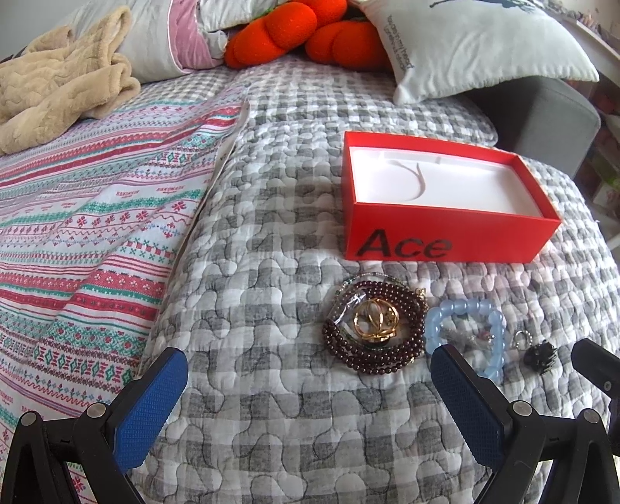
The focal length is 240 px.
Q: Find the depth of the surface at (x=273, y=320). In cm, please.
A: 18.6 centimeters
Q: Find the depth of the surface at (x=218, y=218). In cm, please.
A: 25.0 centimeters
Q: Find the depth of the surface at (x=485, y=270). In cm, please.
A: 20.8 centimeters
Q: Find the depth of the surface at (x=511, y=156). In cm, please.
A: 21.7 centimeters
